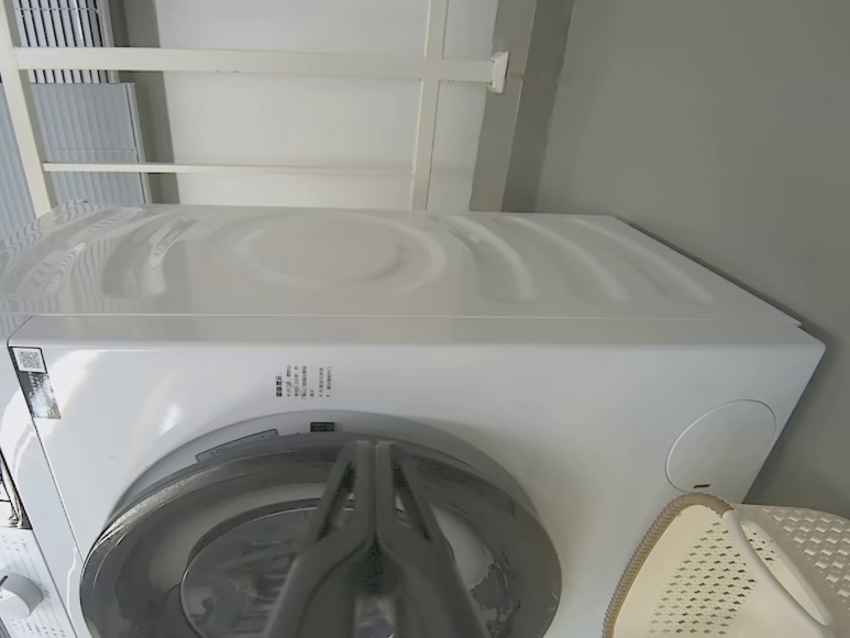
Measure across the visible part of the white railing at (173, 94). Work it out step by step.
Physical size ≈ 76.6 cm
Edges: (6, 94), (438, 94)
Apparent size = 438 - 6 = 432 px
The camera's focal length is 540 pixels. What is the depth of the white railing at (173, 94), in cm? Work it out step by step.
Depth = focal length × physical size / apparent size = 540 × 76.6 / 432 = 95.8 cm
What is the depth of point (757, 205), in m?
0.528
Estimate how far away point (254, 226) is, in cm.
63.0
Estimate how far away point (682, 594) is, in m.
0.542
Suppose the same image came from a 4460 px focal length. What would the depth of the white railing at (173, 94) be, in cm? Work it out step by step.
Depth = focal length × physical size / apparent size = 4460 × 76.6 / 432 = 790.8 cm
